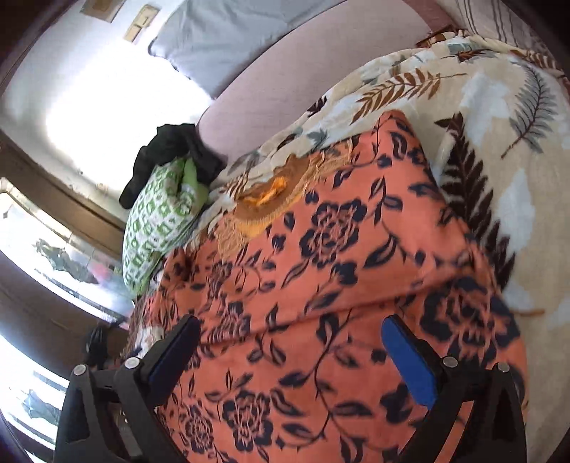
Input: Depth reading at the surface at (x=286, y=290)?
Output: 20.8 cm.
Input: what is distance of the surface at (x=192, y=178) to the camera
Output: 54.3 cm.
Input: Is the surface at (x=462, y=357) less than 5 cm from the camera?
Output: No.
